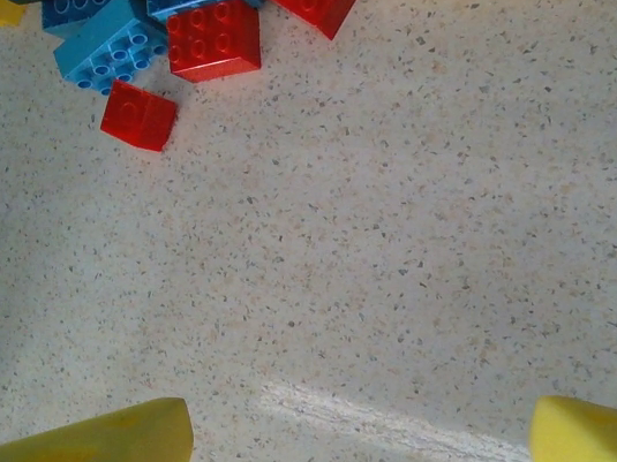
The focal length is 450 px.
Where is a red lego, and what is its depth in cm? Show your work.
Pixel: (216, 37)
Edge pixels: (169, 49), (258, 31)
Span in the image = √((258 - 169)² + (49 - 31)²) = 91 px
Real span ≈ 5.0 cm
Distance = focal length × real span / span in the image = 450 × 5.0 / 91 = 24.7 cm
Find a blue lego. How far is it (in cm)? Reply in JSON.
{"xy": [115, 45], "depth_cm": 25.4}
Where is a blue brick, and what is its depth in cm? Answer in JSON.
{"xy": [65, 14], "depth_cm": 27.5}
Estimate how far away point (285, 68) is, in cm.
24.7
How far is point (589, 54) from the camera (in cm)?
19.3
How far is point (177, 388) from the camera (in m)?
0.285
